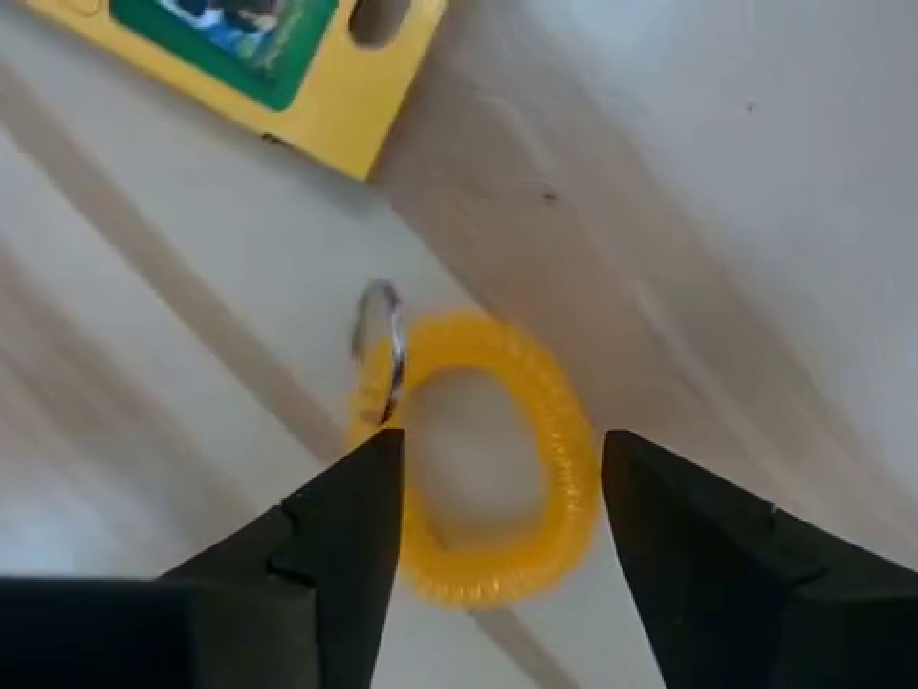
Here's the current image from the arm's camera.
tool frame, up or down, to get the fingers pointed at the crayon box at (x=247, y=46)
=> Up
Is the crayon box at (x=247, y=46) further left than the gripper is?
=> Yep
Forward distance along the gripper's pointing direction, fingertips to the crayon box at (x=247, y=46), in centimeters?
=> ~1.1 centimeters
